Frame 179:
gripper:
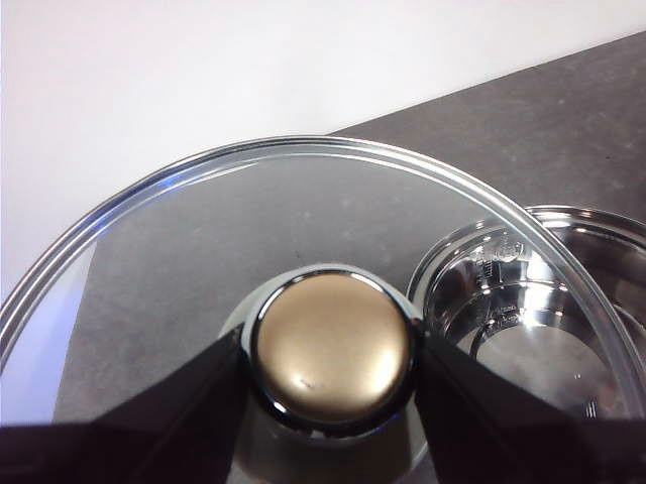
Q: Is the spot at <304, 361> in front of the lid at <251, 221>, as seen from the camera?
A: Yes.
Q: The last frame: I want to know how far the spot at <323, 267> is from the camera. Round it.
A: Roughly 12 centimeters.
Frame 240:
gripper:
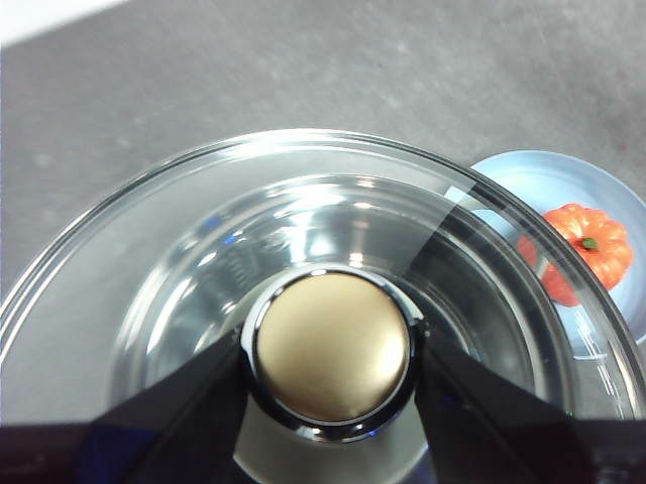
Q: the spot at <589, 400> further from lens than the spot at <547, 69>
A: No.
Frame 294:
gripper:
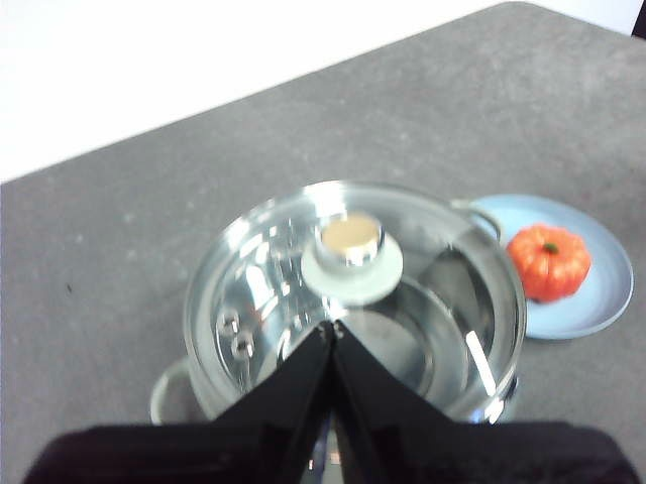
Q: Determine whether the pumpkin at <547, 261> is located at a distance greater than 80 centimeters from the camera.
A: No.
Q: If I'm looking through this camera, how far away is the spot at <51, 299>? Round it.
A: Roughly 53 centimeters.
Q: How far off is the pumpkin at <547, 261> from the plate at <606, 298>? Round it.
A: Roughly 8 centimeters.
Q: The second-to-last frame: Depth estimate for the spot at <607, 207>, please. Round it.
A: Roughly 44 centimeters.
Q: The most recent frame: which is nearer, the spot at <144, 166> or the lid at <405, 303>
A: The lid at <405, 303>.
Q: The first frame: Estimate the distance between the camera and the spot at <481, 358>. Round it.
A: Roughly 43 centimeters.
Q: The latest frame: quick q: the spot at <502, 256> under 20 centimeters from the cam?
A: No.
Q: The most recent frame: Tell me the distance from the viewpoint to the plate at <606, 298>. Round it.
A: Roughly 47 centimeters.
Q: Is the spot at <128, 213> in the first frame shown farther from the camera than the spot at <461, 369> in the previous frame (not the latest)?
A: Yes.
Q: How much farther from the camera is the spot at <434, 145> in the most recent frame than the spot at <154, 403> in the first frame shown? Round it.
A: 61 centimeters.
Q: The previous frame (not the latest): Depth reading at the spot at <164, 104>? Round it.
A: Roughly 51 centimeters.
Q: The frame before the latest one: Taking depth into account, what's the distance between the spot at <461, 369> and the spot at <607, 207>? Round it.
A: Roughly 42 centimeters.
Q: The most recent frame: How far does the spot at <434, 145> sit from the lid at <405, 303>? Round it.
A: Roughly 34 centimeters.
